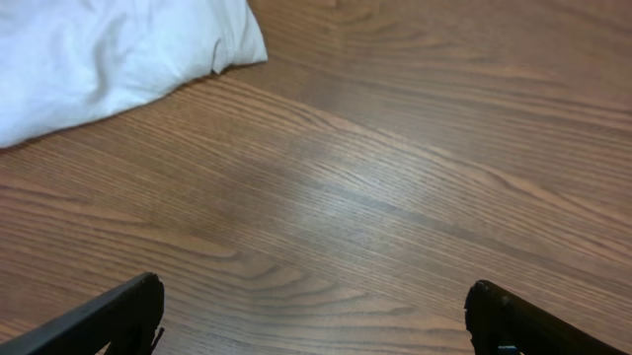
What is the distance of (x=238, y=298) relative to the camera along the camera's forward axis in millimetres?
309

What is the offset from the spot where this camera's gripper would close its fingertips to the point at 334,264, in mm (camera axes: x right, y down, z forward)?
(18, 52, 223)

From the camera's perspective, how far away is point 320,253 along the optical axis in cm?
31.8

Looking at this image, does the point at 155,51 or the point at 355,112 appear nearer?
the point at 155,51

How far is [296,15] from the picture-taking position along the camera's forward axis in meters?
0.339

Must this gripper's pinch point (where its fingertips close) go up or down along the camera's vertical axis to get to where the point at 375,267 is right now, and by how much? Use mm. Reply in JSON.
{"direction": "down", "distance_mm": 56}

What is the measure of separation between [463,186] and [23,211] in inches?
17.10

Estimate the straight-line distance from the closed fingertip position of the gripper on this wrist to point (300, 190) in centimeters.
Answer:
22.8

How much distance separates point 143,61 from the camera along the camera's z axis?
11.09 inches

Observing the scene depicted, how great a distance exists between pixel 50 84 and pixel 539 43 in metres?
0.489

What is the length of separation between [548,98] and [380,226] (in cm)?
23.9

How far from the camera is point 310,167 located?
325 mm

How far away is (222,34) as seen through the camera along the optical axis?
28.4 cm

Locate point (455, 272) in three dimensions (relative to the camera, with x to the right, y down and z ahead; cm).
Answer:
(14.2, 9.6, 32.7)

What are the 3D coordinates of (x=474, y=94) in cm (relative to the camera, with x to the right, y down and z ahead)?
(17.1, -9.2, 34.6)

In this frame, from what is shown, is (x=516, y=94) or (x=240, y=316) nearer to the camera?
(x=240, y=316)

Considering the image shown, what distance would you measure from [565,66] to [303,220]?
1.118 ft

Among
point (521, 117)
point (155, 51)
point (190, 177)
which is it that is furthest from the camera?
point (521, 117)

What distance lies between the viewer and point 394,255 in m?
0.323

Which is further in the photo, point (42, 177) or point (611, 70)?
point (611, 70)

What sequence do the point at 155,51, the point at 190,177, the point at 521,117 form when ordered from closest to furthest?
the point at 155,51 < the point at 190,177 < the point at 521,117

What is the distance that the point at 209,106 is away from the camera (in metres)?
0.323

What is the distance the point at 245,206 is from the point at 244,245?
3.7 cm

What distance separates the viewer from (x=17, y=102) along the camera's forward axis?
0.263 m

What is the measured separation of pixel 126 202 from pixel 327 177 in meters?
0.197

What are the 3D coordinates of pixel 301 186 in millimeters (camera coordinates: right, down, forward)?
(-16, 8, 323)

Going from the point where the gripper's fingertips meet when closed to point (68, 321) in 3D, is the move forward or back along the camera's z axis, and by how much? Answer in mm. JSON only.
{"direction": "back", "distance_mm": 32}
